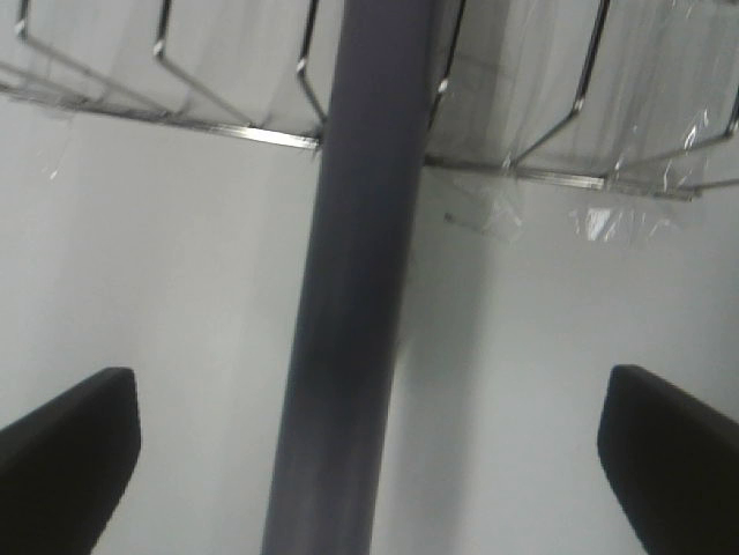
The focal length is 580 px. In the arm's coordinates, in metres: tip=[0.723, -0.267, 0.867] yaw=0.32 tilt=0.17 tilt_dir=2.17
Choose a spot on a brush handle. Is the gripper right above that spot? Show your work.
Brush handle: at (353, 289)
Where the gripper would land: (373, 346)
Offset right in the picture ≈ -0.006 m
Offset up in the picture ≈ 0.015 m
Picture right, in the arm's axes = (cos(yaw), sin(yaw)) = (cos(0.32), sin(0.32)) = (0.949, 0.315)
Picture up, in the arm's axes = (-sin(yaw), cos(yaw)) = (-0.315, 0.949)
Move = offset right × picture right + offset up × picture up = -0.006 × (0.949, 0.315) + 0.015 × (-0.315, 0.949) = (-0.010, 0.012) m
Target = tip + move = (0.723, -0.267) + (-0.010, 0.012) = (0.713, -0.255) m
Distance to move = √((-0.010)² + 0.012²) = 0.016 m
Lined up (within 0.02 m)? 0.016 < 0.02, so yes
